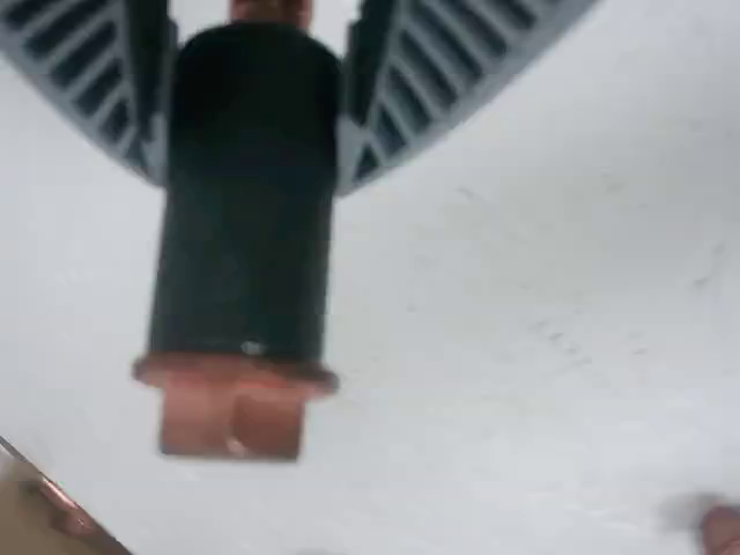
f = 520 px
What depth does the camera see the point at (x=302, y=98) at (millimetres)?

roughly 107 mm

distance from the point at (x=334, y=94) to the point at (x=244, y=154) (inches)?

roughly 1.0 in

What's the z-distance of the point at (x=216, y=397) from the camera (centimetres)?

roughly 9.5 cm

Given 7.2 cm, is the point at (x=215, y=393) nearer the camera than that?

no

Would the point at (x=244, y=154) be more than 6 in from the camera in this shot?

no

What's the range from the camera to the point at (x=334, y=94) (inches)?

roughly 4.4 in

